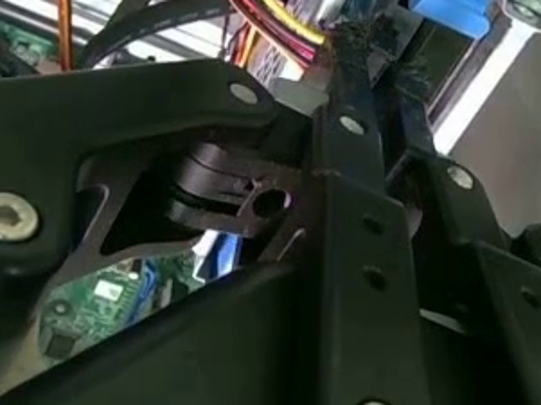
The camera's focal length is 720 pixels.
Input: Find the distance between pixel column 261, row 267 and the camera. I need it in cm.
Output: Roughly 9.0 centimeters.
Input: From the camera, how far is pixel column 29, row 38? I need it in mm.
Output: Roughly 308 millimeters.
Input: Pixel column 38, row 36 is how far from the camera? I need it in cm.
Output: Roughly 31.4 centimeters.
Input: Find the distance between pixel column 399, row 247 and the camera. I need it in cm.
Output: Roughly 9.0 centimeters.
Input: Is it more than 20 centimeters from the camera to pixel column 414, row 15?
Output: No.
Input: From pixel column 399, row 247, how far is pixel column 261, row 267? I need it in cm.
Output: Roughly 1.7 centimeters.
